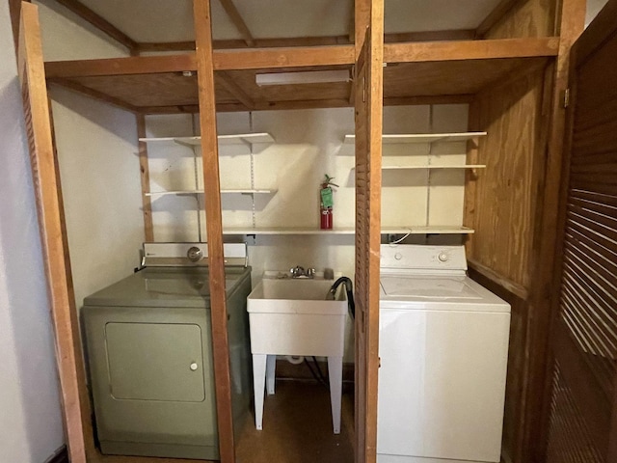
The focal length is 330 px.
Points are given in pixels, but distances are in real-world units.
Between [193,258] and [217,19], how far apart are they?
1.43 m

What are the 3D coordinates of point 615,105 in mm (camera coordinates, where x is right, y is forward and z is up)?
(965, 1040, 395)

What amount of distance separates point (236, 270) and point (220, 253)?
0.73 meters

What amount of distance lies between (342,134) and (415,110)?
50 cm

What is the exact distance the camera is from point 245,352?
2041mm

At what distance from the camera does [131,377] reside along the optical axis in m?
1.72

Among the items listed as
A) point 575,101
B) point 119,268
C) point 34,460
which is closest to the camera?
point 575,101

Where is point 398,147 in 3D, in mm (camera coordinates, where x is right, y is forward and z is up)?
(604, 2219, 566)

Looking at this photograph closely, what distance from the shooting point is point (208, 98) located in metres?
1.38

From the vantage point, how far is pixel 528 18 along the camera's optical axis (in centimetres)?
157

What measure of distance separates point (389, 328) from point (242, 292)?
0.91m

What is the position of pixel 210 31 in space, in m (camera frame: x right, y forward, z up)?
(-0.41, 1.38, 0.84)

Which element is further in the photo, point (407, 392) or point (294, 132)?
point (294, 132)

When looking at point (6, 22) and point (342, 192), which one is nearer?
point (6, 22)

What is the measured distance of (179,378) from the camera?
5.58 feet

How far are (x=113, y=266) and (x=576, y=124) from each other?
8.11 ft

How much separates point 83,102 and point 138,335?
1309mm

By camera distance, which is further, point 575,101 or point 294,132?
point 294,132

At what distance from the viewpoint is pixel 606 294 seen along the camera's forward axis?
105cm

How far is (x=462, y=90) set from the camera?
1.95 meters

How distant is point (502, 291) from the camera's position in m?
1.79

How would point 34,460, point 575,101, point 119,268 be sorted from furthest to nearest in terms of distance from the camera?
point 119,268 → point 34,460 → point 575,101

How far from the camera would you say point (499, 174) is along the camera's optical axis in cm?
181
